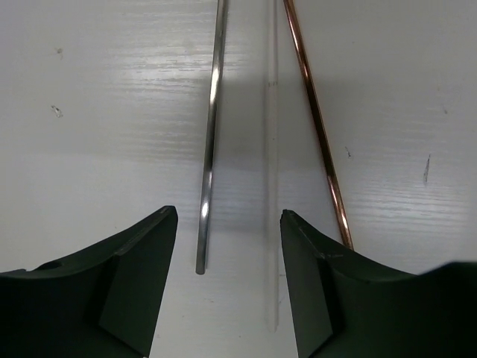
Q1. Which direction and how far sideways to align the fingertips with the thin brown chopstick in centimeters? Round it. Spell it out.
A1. Three centimetres to the right

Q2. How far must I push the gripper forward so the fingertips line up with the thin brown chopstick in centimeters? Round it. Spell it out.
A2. Seven centimetres

